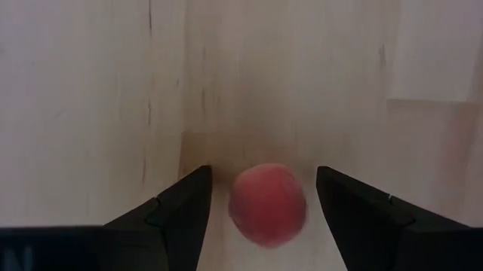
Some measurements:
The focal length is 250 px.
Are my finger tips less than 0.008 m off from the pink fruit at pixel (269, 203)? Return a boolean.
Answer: False
